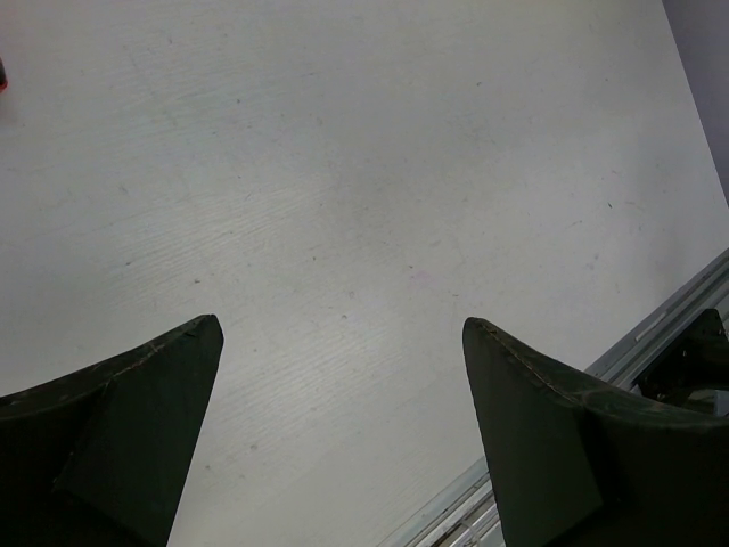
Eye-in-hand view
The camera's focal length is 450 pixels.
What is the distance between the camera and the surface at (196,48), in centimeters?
34.0 centimeters

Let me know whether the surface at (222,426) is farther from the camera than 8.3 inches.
yep

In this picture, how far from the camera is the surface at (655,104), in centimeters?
61.6 centimeters

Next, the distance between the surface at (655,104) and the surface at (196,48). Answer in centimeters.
61.0 centimeters

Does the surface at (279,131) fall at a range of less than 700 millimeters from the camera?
yep

